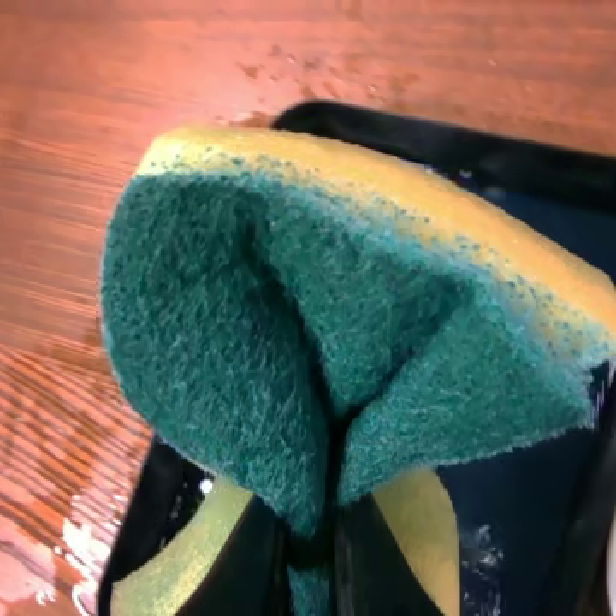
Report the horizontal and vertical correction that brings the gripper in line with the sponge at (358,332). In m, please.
0.007 metres right, then 0.036 metres up.
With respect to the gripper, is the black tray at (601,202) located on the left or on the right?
Right.
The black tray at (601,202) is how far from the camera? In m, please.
0.235 metres.
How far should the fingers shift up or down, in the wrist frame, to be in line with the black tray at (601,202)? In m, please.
0.009 metres up.
